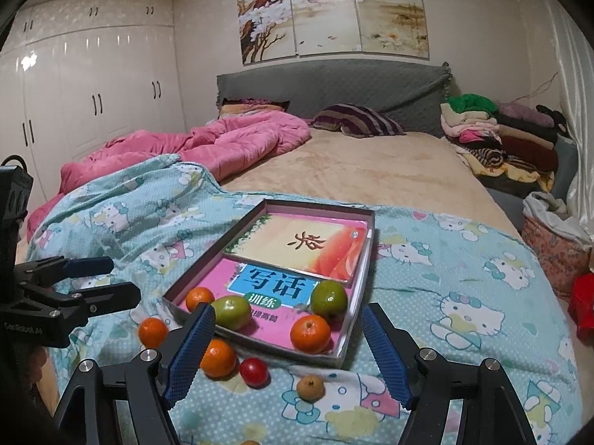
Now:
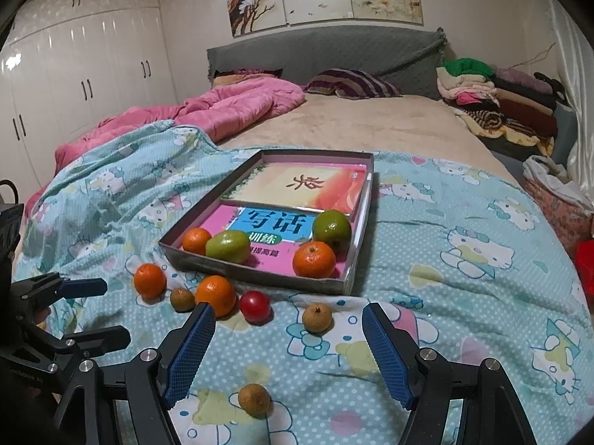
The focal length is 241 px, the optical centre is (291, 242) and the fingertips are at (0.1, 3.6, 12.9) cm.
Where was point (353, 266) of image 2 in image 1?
[347, 335]
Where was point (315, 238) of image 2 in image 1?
[313, 308]
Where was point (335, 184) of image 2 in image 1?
[335, 244]
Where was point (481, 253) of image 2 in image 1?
[471, 320]
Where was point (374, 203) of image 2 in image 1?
[372, 266]
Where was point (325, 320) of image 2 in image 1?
[317, 390]
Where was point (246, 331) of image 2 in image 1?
[245, 393]
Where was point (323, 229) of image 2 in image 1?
[321, 303]
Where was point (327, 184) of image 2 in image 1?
[327, 245]
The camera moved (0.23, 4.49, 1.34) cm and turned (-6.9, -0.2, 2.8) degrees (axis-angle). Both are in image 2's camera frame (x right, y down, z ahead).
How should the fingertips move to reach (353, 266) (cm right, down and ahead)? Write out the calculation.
Match in image 1: (347, 335)
Lens distortion: too large to triangulate
Depth by eye ≈ 20.0 cm
Right of the camera ≈ 5.3 cm
Down from the camera ≈ 2.0 cm
Offset = (right, down, depth) − fingertips = (5.3, 2.0, 20.0) − (0.1, 3.6, 12.9) = (5.2, -1.6, 7.1) cm
If I closed now, would that point be between the fingertips? no
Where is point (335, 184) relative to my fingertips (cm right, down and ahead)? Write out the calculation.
Match in image 1: (335, 244)
Lens distortion: too large to triangulate
Depth by eye ≈ 35.5 cm
Right of the camera ≈ 6.7 cm
Down from the camera ≈ -9.0 cm
Offset = (right, down, depth) − fingertips = (6.7, -9.0, 35.5) − (0.1, 3.6, 12.9) = (6.6, -12.6, 22.6) cm
If I closed now, would that point be between the fingertips? no
